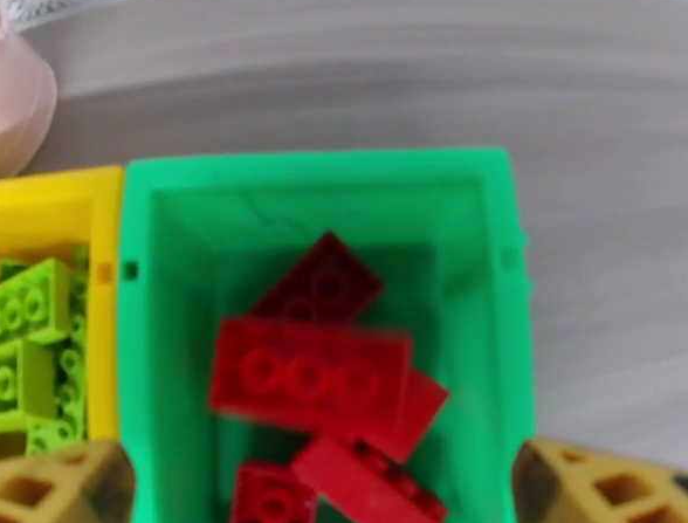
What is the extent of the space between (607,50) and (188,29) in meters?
0.246

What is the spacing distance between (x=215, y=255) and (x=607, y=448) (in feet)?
0.676

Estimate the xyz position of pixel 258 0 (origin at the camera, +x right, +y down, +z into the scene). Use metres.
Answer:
(-0.048, -0.146, 0.244)

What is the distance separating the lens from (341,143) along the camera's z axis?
22.6 cm

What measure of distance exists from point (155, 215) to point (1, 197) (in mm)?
67

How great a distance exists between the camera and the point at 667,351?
0.204 metres

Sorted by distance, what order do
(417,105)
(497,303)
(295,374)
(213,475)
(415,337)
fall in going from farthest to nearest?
(417,105), (415,337), (213,475), (295,374), (497,303)

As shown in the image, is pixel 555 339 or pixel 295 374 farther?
pixel 555 339

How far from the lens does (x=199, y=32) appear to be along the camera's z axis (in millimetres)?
241

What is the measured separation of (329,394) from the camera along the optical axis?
15.5cm

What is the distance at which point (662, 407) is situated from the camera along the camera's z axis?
7.80 inches

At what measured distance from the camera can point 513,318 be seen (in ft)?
0.433

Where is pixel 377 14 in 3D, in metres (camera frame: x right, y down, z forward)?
(0.019, -0.133, 0.241)

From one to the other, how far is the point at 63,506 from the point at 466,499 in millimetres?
145

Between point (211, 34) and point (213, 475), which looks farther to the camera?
point (211, 34)

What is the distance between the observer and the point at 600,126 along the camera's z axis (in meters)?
0.227

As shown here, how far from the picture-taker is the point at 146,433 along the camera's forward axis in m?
0.124

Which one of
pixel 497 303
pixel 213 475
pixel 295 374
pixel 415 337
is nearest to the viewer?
pixel 497 303

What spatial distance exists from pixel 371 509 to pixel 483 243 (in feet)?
0.336

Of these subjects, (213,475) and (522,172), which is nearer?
(213,475)

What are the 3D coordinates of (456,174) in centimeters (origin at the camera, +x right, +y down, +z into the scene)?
(3.3, -2.5, 14.1)

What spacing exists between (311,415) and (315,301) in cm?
4.4

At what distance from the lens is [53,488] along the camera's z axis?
6.7 cm
